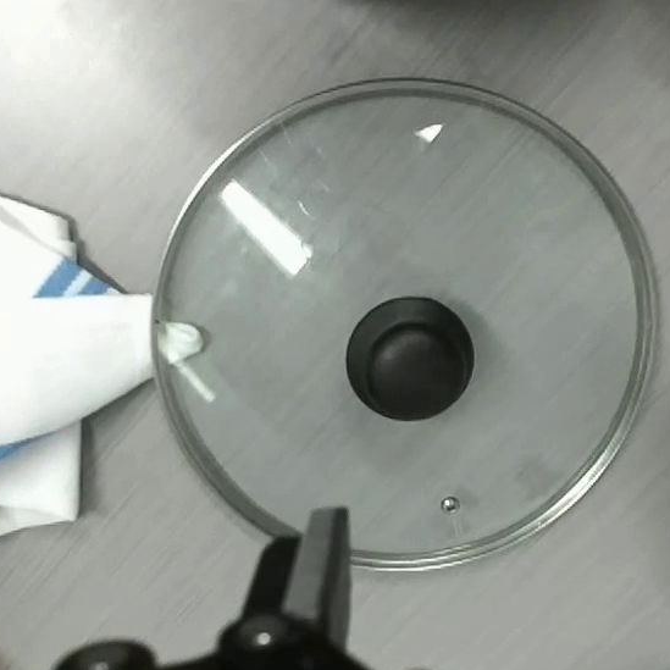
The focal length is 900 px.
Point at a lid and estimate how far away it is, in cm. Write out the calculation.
Position in the image: (520, 243)
Edges: (170, 238), (638, 404)
Size in the image = √((638 - 170)² + (404 - 238)²) = 497 px
Real size ≈ 24.5 cm
Distance = focal length × real size / size in the image = 900 × 24.5 / 497 = 44.4 cm
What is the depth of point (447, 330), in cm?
39.6
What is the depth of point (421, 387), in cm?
39.6
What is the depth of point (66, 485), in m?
0.44
